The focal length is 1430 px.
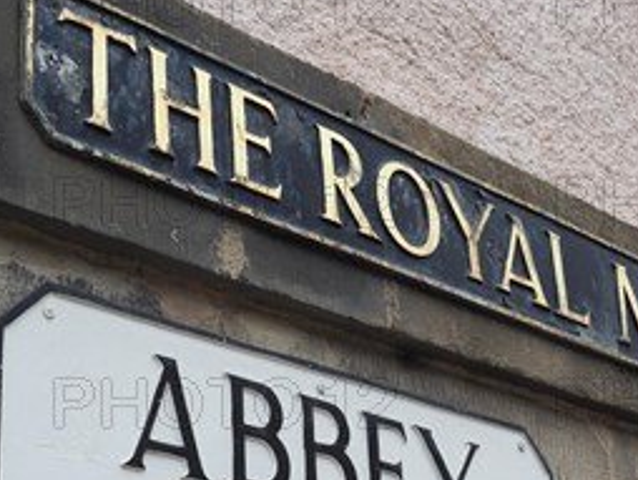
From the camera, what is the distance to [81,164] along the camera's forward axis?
1.69 metres

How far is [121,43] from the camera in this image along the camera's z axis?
1.81m

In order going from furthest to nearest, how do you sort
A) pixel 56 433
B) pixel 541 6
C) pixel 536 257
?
pixel 541 6 → pixel 536 257 → pixel 56 433

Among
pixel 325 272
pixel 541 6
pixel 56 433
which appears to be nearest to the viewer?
pixel 56 433

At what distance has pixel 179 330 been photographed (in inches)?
69.4

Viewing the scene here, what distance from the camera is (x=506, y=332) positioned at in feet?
7.23

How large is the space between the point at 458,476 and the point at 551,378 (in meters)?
0.29

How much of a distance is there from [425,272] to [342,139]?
0.76 ft

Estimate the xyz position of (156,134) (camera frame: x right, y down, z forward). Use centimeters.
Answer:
(-20, -13, 179)

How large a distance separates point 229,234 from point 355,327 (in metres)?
0.25

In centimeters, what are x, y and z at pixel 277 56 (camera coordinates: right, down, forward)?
(-6, -26, 203)

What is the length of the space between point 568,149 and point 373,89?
1.72ft

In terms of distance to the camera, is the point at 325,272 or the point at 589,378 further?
the point at 589,378

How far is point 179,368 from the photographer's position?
5.71ft

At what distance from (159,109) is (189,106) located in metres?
0.05

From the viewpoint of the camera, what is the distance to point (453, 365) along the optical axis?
2.13 m

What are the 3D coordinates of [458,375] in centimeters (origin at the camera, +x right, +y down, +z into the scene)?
(21, 20, 215)

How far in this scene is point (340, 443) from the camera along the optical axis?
1895 millimetres

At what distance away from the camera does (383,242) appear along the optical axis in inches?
80.5

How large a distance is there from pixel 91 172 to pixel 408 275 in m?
0.55

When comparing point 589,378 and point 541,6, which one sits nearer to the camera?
point 589,378

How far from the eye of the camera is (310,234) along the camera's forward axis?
6.35ft
